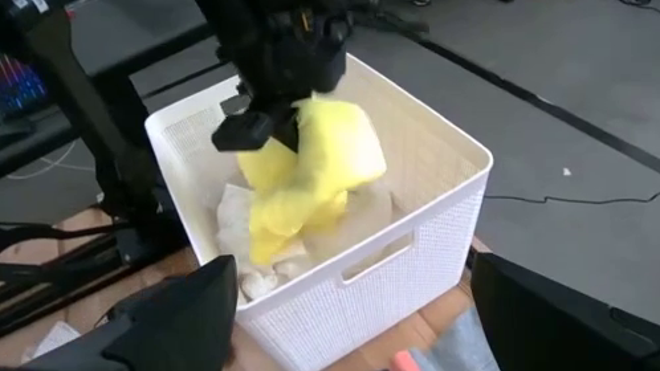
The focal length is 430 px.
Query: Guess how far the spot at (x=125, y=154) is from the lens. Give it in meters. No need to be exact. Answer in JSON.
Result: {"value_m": 0.6}
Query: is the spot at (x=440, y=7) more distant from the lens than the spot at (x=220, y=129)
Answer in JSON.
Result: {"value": true}
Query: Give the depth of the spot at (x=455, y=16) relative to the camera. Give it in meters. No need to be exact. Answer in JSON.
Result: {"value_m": 3.0}
